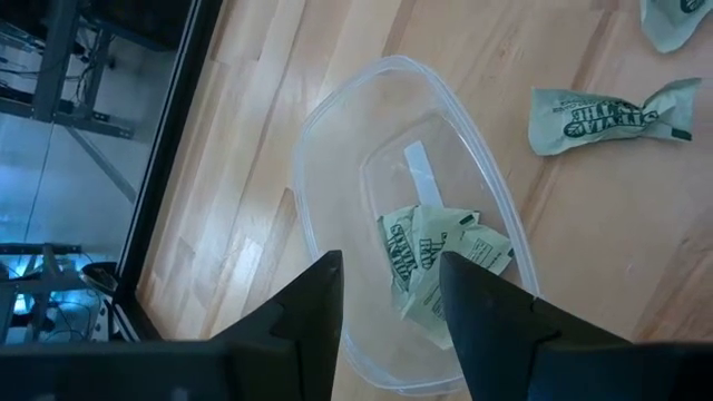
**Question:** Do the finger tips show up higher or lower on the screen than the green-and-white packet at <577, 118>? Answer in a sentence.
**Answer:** In the image, the finger tips appear lower than the green-and-white packet at <577, 118>.

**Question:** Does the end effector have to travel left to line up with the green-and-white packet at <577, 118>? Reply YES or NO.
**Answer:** NO

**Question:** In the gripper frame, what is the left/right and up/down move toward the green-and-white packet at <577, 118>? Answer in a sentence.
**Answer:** The gripper should go 81 mm to the right and 38 mm up.

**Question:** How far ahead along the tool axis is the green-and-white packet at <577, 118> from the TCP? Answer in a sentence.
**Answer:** The gripper's remaining advance to be level with the green-and-white packet at <577, 118> is 56 mm.

